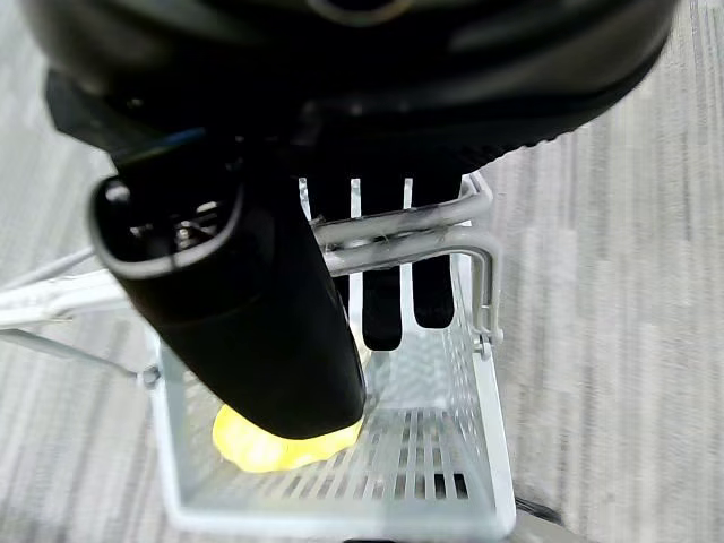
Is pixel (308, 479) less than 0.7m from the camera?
Yes
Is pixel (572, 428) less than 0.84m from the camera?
Yes
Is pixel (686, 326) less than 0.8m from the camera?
Yes
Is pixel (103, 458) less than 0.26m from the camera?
No
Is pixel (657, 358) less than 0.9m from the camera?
Yes
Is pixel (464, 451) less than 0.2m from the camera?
No
